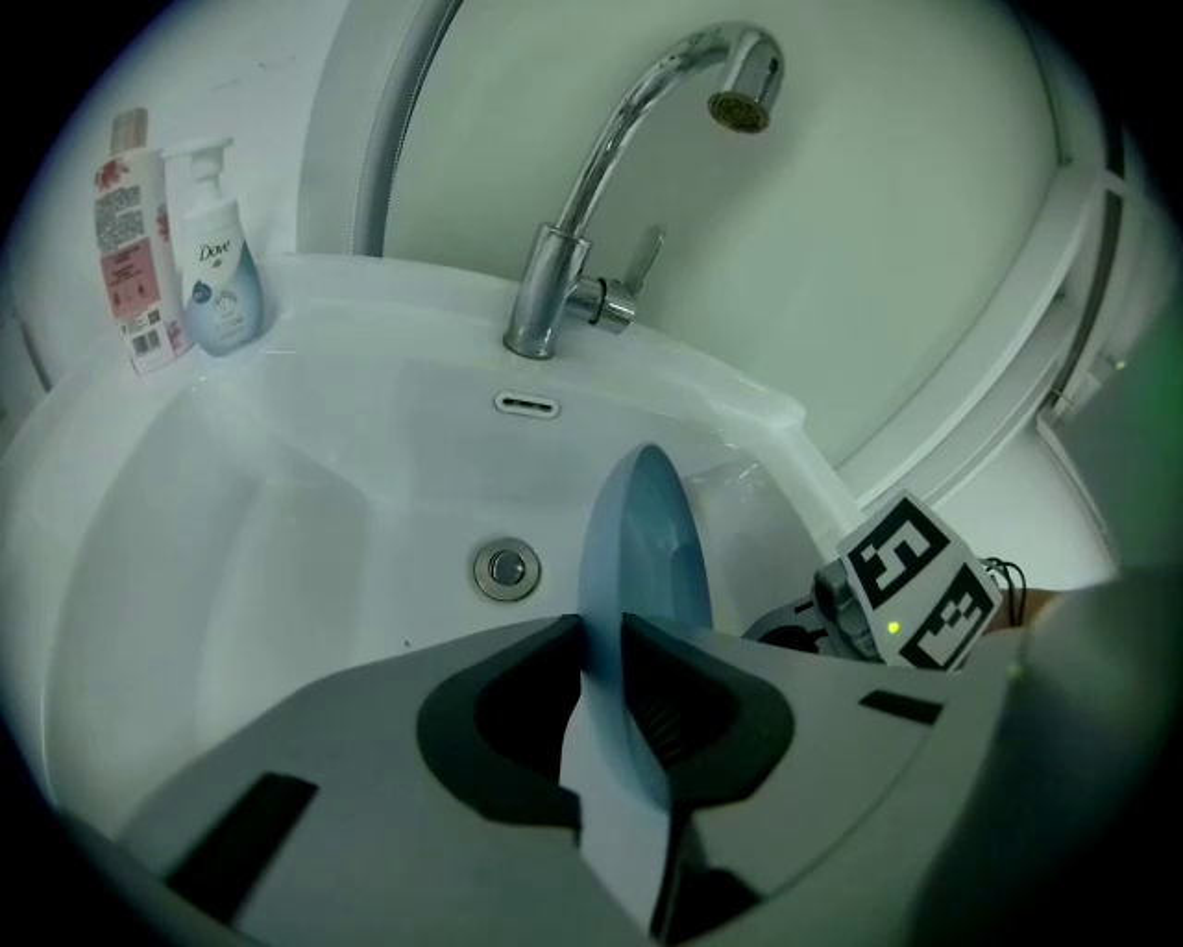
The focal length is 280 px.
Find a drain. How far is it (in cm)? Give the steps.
Pixel: (507, 570)
Endpoints: (474, 569), (540, 569)
Apparent size = 540 - 474 = 66 px
True size ≈ 6.3 cm
Distance = focal length * true size / apparent size = 280 * 6.3 / 66 = 26.7 cm
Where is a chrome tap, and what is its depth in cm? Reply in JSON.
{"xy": [551, 291], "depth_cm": 19.5}
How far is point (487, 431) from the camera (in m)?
0.232
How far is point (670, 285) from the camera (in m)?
0.386
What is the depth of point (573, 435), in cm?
25.7
